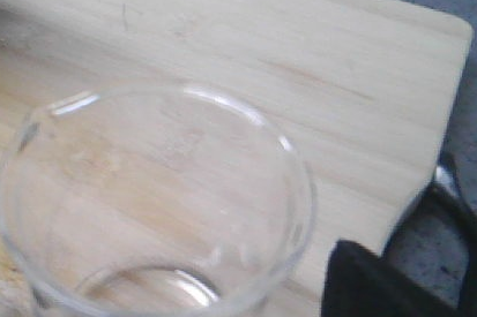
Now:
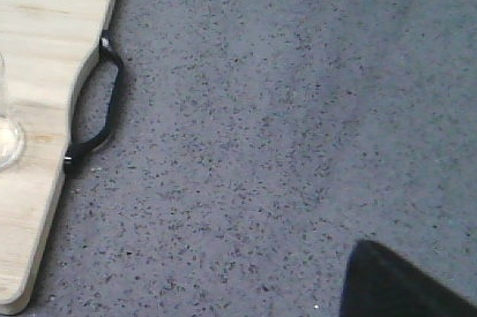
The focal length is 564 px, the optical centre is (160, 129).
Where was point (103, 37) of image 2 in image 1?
[441, 166]
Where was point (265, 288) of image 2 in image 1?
out of view
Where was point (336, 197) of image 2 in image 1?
out of view
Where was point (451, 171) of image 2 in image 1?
out of view
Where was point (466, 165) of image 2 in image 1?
out of view
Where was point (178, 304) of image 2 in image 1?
out of view
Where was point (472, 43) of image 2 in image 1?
out of view
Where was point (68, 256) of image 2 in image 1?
out of view
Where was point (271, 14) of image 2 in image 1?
out of view
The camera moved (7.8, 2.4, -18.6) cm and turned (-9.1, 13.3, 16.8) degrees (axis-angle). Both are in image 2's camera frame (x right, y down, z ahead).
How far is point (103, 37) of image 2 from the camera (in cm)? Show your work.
In image 1: (441, 166)
Lens distortion: small
Without the rotation = (441, 166) rotated by (9.1, -13.3, -16.8) degrees = (282, 19)
Disparity in x = 282 - 103 = 179 px
Pixels from centre = 282 - 160 = 122 px
Depth = (focal length · move right - pixels from centre · move ahead) / disparity = (564 · 7.8 - 122 · (-18.6)) / 179 = (4399.2 - (-2269.2)) / 179 = 6668.4 / 179 = 37.3 cm
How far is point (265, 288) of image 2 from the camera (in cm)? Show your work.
In image 1: out of view, so can't triangulate
Depth ≈ 28.6 cm
